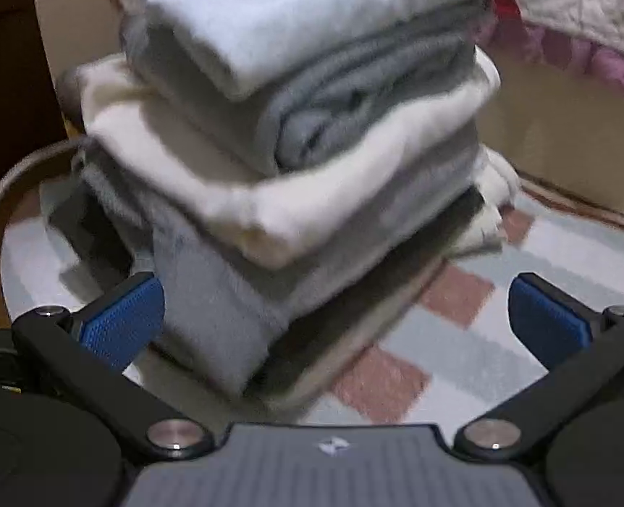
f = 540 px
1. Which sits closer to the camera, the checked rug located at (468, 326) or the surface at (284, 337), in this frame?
The surface at (284, 337) is nearer the lens.
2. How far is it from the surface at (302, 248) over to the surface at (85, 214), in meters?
Estimated: 0.260 meters.
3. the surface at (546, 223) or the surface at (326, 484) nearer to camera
Closer: the surface at (326, 484)
